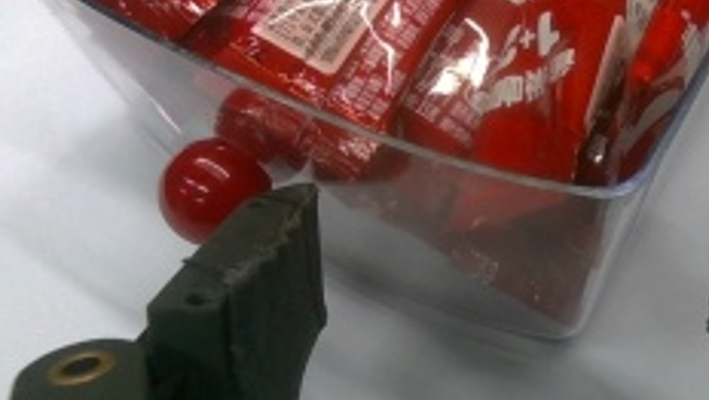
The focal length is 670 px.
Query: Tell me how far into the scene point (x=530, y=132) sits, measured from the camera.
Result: 8.7 centimeters
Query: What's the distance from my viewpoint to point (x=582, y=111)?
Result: 8.1 centimeters
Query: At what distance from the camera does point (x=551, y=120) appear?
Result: 8.5 centimeters
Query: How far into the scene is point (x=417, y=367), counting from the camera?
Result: 12.5 centimeters
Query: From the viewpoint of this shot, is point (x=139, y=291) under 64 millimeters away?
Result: no
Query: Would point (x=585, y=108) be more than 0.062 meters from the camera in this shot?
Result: yes
